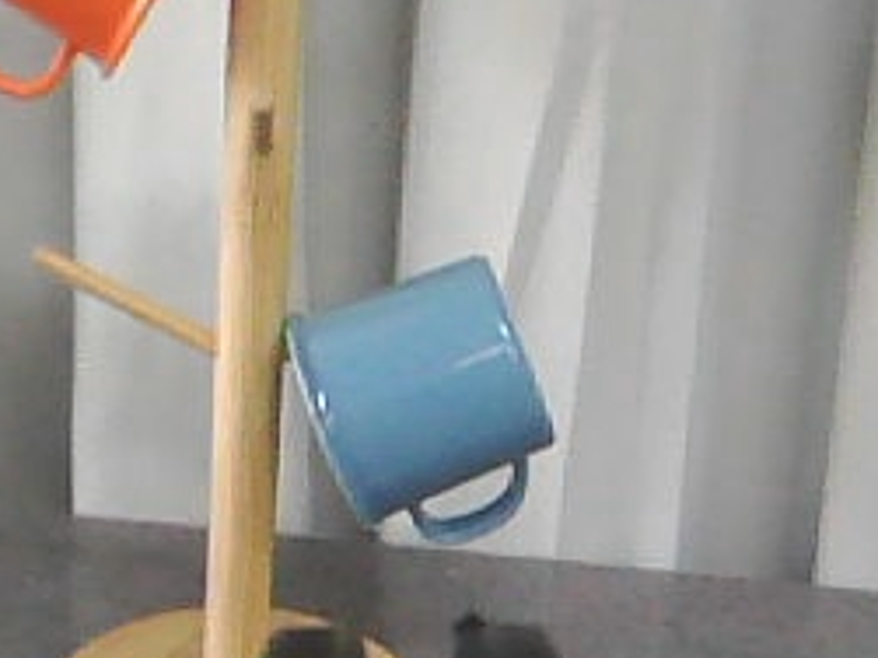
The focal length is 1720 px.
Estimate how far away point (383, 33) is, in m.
0.69
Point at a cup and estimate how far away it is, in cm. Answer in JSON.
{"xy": [418, 376], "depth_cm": 52.1}
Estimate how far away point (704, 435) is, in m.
0.71
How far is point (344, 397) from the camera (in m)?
0.52
